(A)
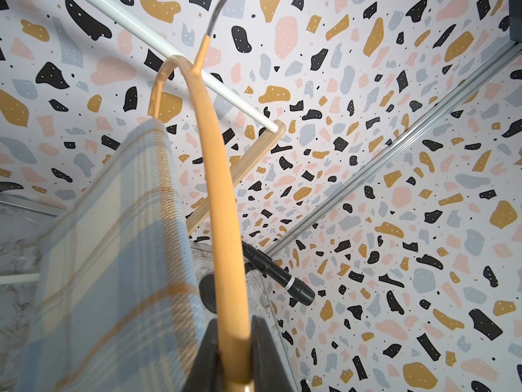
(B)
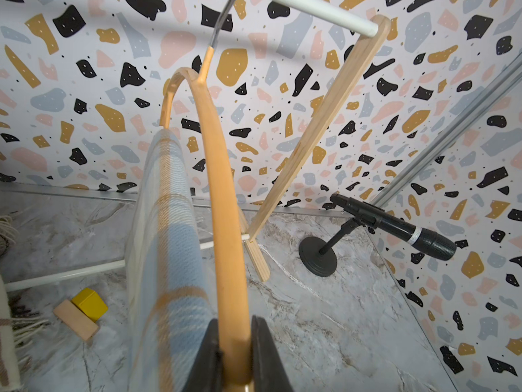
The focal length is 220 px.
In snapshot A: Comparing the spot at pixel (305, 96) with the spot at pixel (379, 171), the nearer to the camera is the spot at pixel (305, 96).
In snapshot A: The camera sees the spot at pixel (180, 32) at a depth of 0.37m.
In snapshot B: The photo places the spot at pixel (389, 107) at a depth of 0.57m.
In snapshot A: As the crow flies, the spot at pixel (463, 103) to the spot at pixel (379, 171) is 0.26m.
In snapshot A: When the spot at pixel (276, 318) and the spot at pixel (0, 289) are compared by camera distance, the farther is the spot at pixel (276, 318).
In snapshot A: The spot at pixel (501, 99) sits 0.64m from the camera.
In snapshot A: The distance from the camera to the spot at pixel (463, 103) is 0.69m.
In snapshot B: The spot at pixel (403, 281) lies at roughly 0.74m from the camera.
